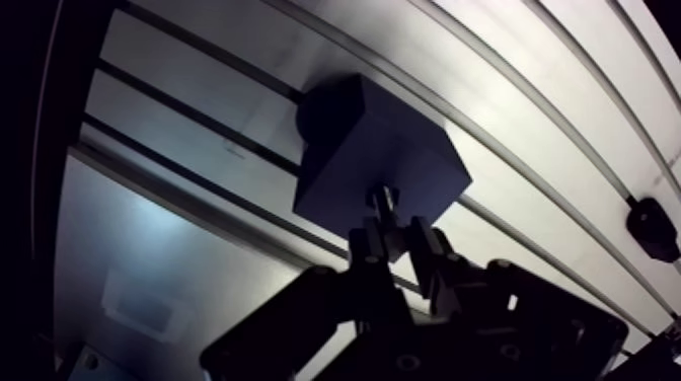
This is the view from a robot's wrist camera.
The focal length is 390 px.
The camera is 251 mm above the table.
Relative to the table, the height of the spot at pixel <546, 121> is 0 mm.
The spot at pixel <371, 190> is 72 mm above the table.
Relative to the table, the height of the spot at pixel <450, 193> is 70 mm.
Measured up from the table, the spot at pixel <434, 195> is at 71 mm.
